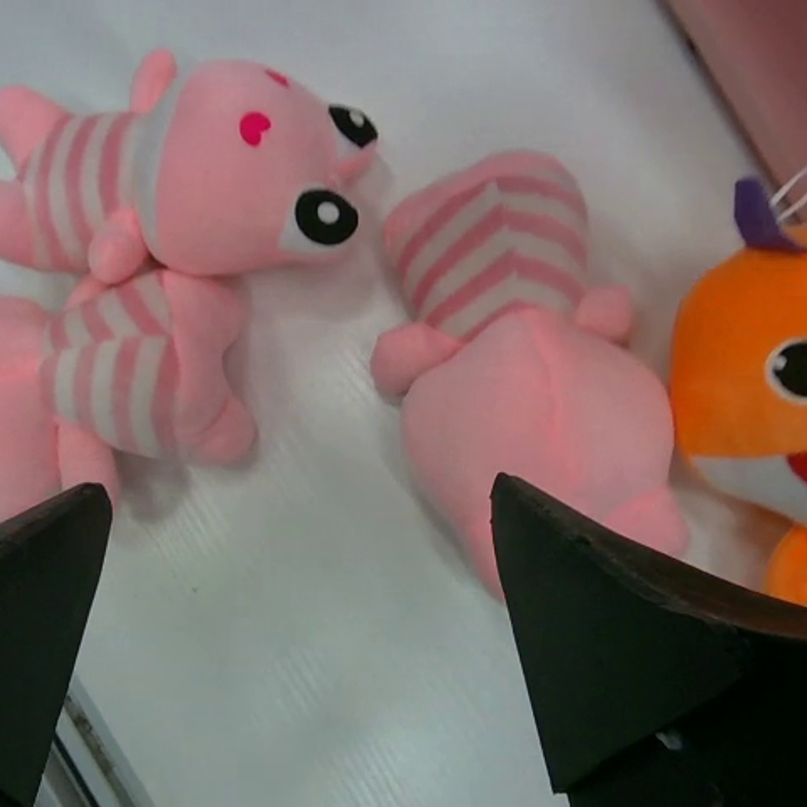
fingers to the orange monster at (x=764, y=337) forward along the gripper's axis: 93 millimeters.
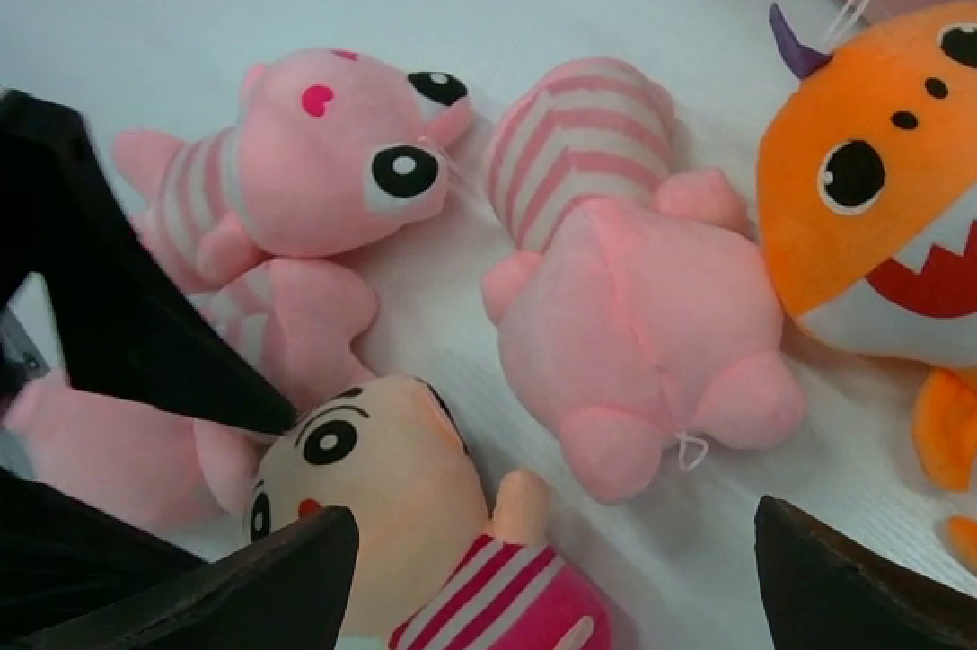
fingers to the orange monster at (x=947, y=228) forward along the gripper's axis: 103 millimeters.
